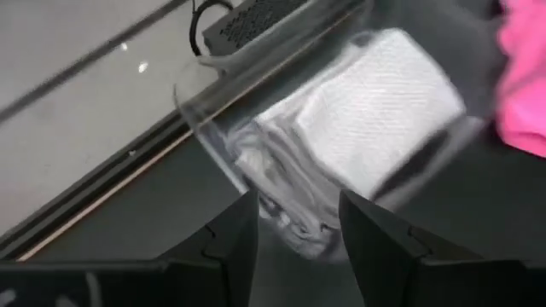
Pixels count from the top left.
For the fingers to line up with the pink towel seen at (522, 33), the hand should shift 10.6 inches right.
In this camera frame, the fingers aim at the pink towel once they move up.
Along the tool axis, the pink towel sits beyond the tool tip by 9.6 inches.
